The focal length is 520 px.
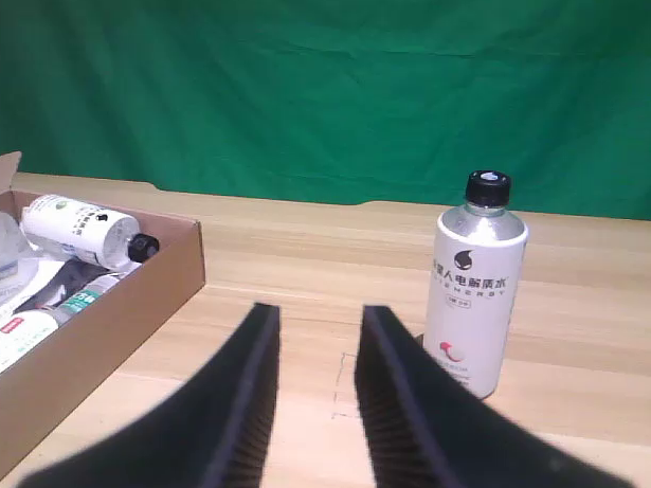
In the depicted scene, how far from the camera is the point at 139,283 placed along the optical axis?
1.563ft

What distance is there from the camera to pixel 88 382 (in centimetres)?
44.1

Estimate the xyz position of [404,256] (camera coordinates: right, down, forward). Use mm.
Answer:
(99, 16, 654)

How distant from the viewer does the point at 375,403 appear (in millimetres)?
102

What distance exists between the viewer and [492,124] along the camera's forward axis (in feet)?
3.200

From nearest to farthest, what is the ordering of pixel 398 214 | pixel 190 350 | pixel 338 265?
pixel 190 350 < pixel 338 265 < pixel 398 214

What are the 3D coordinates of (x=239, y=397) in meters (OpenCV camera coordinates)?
(-0.013, 0.023, 0.080)

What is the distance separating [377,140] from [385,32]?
0.202 meters

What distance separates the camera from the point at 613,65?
0.894 m

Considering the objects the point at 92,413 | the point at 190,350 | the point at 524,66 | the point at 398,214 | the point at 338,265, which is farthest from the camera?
the point at 524,66

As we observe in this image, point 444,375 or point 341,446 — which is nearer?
point 444,375

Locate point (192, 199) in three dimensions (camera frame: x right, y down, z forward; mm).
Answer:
(-207, -69, 807)

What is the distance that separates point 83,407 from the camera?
436 millimetres

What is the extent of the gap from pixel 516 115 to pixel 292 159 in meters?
0.442

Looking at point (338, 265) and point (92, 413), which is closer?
point (92, 413)

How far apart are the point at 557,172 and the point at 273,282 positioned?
667 mm

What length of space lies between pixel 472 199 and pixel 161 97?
2.843ft

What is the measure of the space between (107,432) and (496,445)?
0.414 metres

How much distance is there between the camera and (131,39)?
102.4 cm

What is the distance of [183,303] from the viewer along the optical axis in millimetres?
560

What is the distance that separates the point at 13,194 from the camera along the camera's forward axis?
0.634m

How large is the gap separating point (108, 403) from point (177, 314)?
0.125 metres
